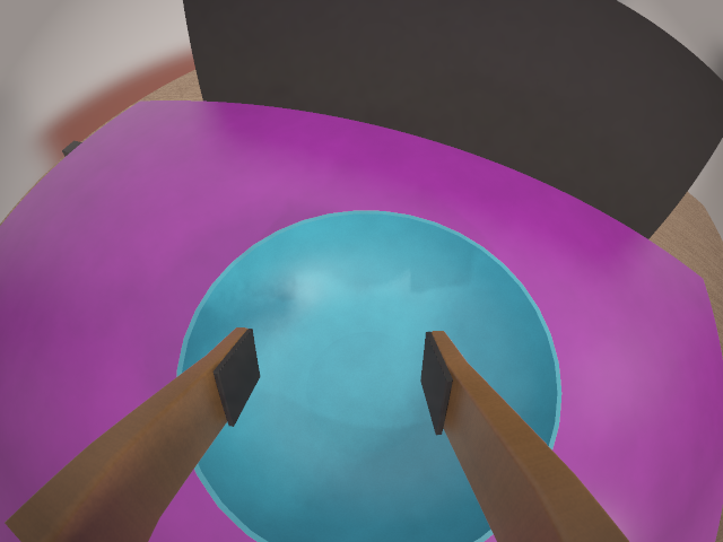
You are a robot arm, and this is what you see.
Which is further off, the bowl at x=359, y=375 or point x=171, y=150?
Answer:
Point x=171, y=150.
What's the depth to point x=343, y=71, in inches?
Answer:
Roughly 19.6 in.
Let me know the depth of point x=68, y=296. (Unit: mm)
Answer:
Roughly 192 mm.
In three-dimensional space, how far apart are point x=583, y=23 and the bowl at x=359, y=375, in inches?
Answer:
Roughly 22.3 in.
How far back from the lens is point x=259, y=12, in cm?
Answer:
Roughly 43.1 cm.
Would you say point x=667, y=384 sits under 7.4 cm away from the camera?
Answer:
No.
